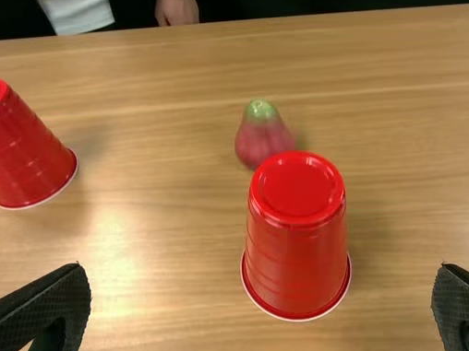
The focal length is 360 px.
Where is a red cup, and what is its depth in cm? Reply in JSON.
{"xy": [296, 265], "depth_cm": 24.3}
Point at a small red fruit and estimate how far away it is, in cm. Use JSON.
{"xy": [263, 136], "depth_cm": 35.6}
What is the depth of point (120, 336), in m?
0.285
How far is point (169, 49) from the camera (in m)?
0.594
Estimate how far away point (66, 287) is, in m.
0.085
